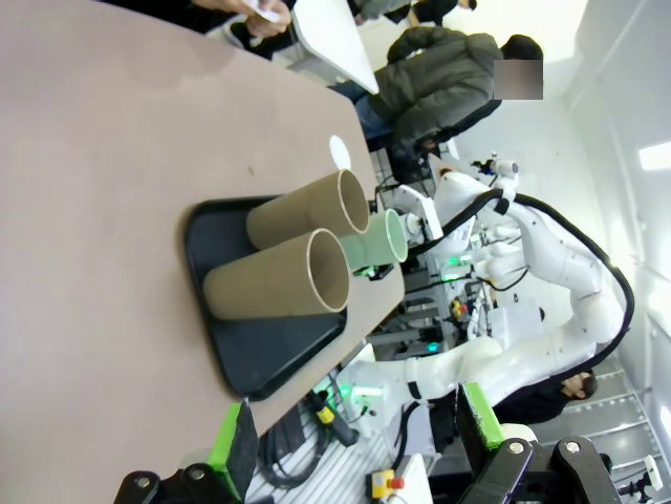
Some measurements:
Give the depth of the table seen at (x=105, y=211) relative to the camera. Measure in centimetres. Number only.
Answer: 33
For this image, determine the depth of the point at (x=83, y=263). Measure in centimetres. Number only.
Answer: 30
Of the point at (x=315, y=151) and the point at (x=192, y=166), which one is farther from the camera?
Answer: point at (x=315, y=151)
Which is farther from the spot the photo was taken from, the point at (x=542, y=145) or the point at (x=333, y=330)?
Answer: point at (x=542, y=145)
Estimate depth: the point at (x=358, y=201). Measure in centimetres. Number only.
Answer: 44
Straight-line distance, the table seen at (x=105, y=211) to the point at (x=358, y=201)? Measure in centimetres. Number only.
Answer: 28
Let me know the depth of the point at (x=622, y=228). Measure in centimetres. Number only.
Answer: 332
